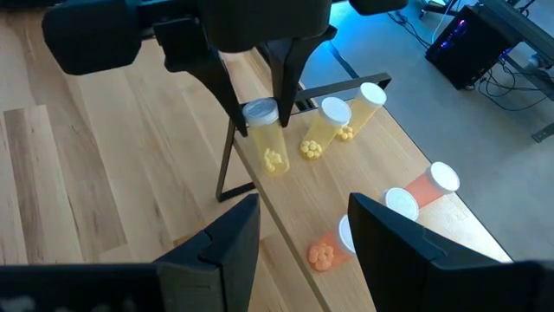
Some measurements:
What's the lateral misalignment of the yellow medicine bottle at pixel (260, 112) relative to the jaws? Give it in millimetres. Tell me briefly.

Estimate: 26 mm left.

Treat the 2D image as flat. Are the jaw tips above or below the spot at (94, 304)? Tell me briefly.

The jaw tips appear above the spot at (94, 304) in the 2D image.

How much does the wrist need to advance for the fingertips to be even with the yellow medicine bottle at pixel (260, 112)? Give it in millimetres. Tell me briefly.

Around 102 mm forward.

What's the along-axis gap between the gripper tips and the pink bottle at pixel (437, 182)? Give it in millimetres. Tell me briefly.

Roughly 102 mm ahead of the tips.

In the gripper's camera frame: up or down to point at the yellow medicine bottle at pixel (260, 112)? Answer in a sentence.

Nudge it up.

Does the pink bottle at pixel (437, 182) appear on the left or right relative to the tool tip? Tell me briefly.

Easy: right.

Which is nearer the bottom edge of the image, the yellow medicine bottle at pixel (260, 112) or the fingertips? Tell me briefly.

The fingertips are closer to the bottom edge than the yellow medicine bottle at pixel (260, 112).

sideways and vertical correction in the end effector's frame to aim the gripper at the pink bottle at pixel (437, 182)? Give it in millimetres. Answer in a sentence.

Shift 111 mm right and 41 mm down.

